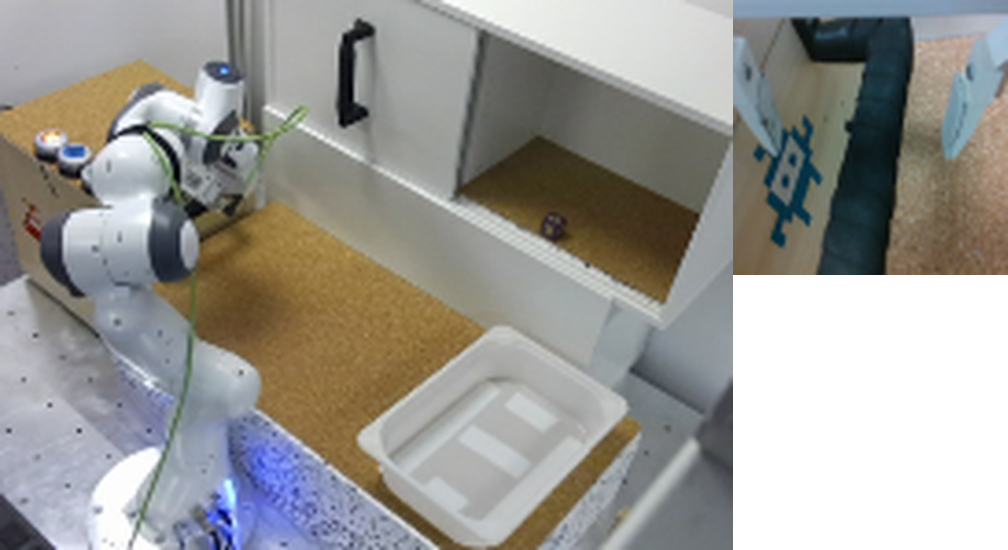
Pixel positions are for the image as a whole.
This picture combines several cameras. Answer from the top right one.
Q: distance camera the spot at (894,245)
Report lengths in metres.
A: Its depth is about 0.313m.
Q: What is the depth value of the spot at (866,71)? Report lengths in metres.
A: Close to 0.221m.
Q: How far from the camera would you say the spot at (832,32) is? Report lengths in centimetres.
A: 25.2cm from the camera.
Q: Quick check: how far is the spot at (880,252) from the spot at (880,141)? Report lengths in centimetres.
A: I'd say 5.5cm.
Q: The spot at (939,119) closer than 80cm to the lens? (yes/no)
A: Yes
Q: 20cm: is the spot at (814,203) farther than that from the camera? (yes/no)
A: Yes
